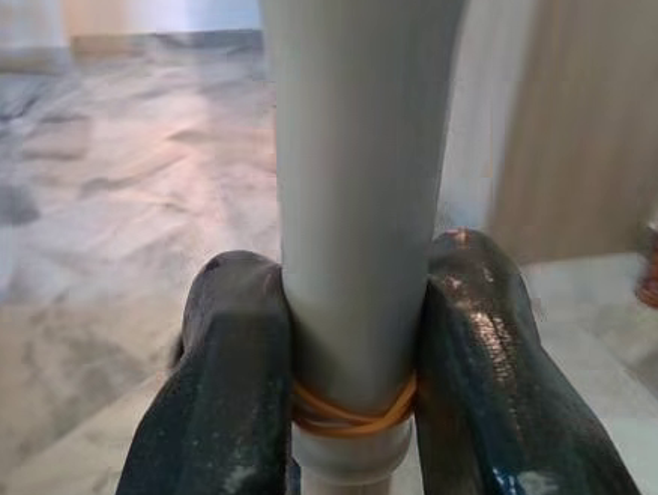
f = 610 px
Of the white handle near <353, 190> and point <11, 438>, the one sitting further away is point <11, 438>.
